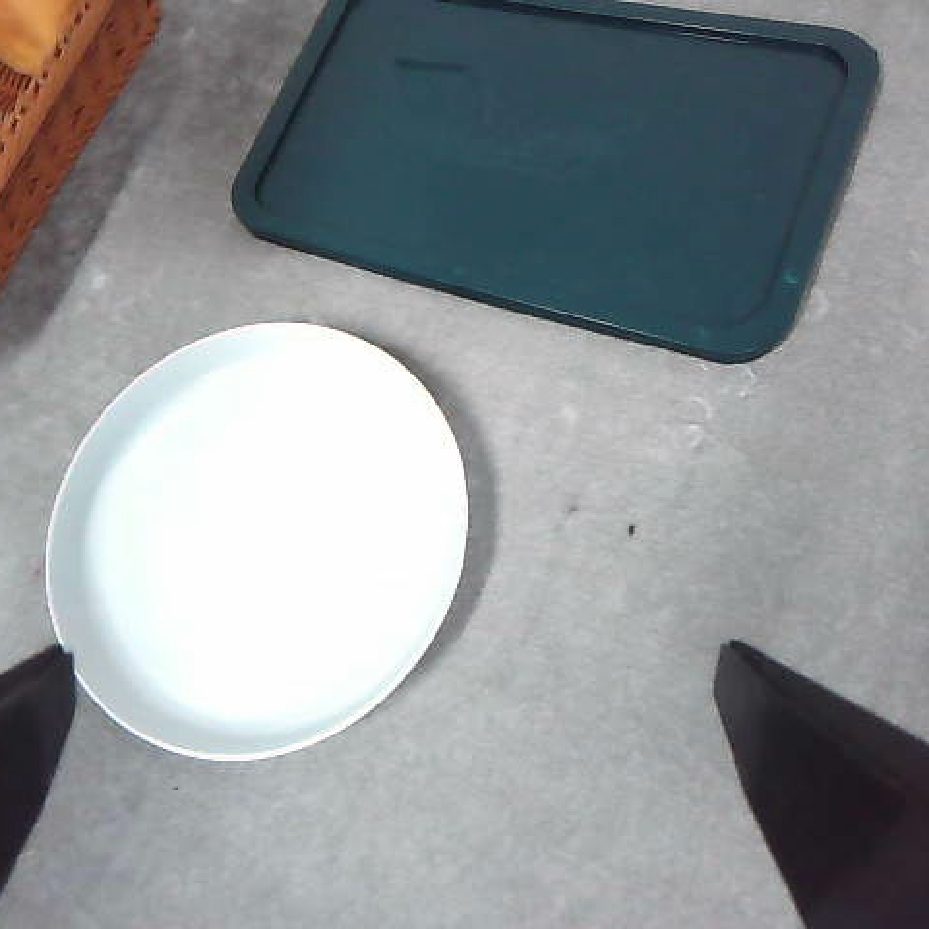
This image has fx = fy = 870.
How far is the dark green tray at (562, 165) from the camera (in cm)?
42.5
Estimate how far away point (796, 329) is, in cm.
35.6
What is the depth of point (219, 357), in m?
0.409
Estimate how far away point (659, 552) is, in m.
0.341
